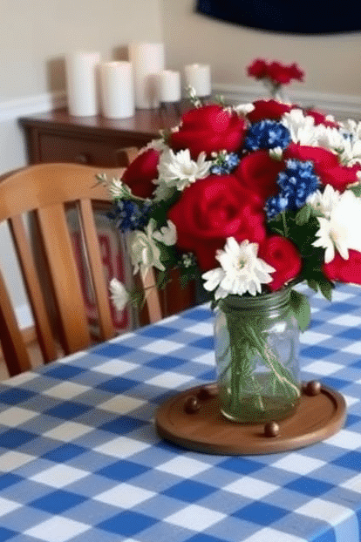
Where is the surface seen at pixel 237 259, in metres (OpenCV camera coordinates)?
(0.07, -0.01, 1.69)

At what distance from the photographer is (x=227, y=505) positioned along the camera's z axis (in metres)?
1.66

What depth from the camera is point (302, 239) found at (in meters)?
1.73

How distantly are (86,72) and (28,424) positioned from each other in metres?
2.60

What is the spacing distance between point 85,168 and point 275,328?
866 mm

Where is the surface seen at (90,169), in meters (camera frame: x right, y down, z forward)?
(-0.17, -0.19, 2.56)

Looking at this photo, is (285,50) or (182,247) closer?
(182,247)

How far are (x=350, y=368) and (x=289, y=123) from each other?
1.63 feet

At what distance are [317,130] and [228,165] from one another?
0.15 meters

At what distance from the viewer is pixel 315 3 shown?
14.0 feet

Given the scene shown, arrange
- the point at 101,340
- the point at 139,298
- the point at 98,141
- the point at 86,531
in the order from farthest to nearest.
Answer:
the point at 98,141
the point at 101,340
the point at 139,298
the point at 86,531

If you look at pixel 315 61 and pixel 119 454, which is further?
pixel 315 61

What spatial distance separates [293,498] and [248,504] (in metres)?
0.06

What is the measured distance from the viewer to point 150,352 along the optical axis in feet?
7.44

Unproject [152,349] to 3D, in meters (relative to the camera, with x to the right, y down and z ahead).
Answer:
(-0.05, 0.13, 2.28)

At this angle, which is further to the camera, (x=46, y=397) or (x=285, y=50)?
(x=285, y=50)

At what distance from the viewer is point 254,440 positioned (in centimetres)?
181

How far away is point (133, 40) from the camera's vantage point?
4738 millimetres

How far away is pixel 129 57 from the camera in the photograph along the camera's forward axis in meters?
4.61

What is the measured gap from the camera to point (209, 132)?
1774mm

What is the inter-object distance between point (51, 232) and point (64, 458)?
74 cm

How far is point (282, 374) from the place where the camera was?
6.10ft

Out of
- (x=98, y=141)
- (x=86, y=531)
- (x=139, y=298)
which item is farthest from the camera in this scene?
(x=98, y=141)
